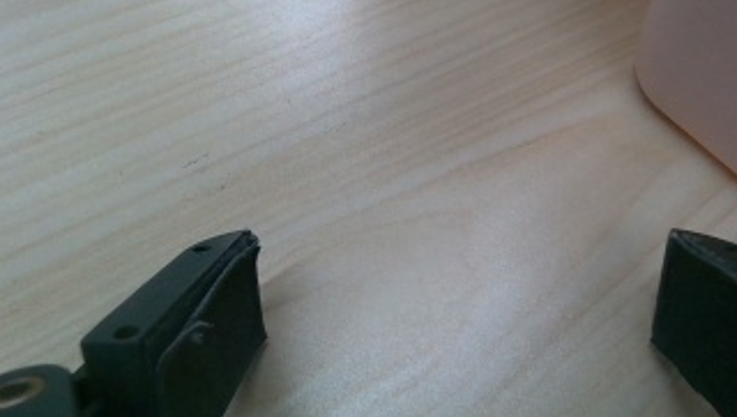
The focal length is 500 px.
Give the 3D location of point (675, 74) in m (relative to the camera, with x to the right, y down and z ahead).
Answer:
(0.074, -0.032, 0.114)

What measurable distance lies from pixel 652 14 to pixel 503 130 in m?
0.044

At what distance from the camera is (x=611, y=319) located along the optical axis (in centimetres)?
10.0

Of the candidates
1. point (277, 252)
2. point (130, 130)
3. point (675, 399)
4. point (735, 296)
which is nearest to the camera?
point (735, 296)

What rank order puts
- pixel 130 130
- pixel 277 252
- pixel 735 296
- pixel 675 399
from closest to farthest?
pixel 735 296 → pixel 675 399 → pixel 277 252 → pixel 130 130

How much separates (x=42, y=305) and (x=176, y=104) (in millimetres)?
58

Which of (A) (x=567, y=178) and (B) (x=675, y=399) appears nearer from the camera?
(B) (x=675, y=399)

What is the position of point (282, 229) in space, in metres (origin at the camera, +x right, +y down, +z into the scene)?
(-0.019, 0.005, 0.116)

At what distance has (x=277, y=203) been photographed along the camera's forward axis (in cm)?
12.0

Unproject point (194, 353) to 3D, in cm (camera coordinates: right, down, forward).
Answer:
(-2.3, 2.0, 6.9)

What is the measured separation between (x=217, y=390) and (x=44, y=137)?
0.312 feet

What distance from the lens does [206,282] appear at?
0.075 metres

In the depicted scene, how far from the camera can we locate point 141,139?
132mm

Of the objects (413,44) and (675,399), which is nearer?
(675,399)

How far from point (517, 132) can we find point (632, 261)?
0.139ft

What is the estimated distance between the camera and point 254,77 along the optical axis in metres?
0.141

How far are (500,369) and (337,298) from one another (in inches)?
1.45

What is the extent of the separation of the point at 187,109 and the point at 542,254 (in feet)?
0.319

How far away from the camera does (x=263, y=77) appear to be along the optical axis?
0.462 ft

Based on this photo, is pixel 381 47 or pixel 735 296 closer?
pixel 735 296

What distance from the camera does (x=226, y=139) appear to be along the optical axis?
130 mm

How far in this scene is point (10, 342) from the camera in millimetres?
107

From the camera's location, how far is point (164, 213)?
12.0cm
